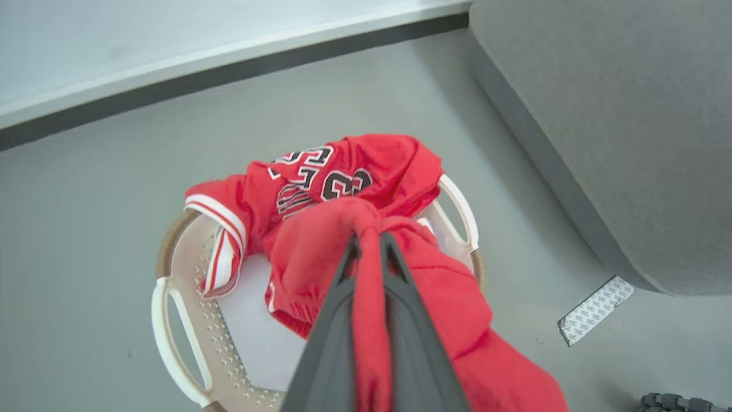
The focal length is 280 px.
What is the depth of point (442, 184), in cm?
30.7
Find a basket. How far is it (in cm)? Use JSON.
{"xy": [227, 393], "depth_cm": 24.9}
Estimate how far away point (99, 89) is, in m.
0.390
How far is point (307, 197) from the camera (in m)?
0.330
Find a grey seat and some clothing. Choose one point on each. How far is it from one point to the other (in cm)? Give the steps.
Grey seat: at (603, 72), depth ~ 32.2 cm
Clothing: at (380, 167), depth ~ 32.7 cm
Difference in the image plane ~ 29.5 cm
Depth difference = 32.7 - 32.2 = 0.5 cm
Total distance = sqrt(difference in the image plane**2 + depth difference**2) = sqrt(29.5**2 + 0.5**2) = 29.5 cm
